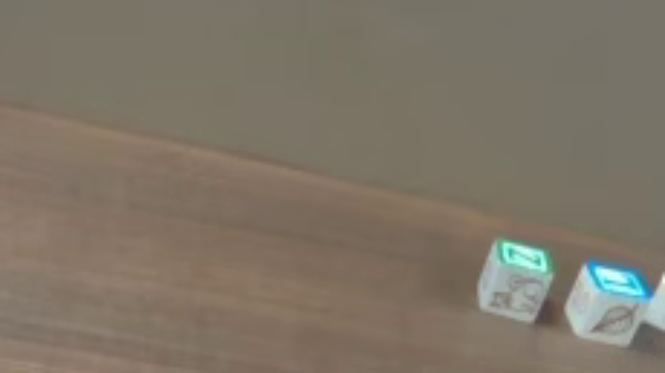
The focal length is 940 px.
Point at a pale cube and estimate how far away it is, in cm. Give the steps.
Position in the image: (605, 302)
Opposite edges: (593, 340), (620, 267)
Apparent size = √((620 - 593)² + (340 - 267)²) = 78 px
Physical size ≈ 4.1 cm
Depth = focal length × physical size / apparent size = 940 × 4.1 / 78 = 49.4 cm
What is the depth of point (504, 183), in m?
0.608
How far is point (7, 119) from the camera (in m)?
0.595
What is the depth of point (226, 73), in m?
0.592
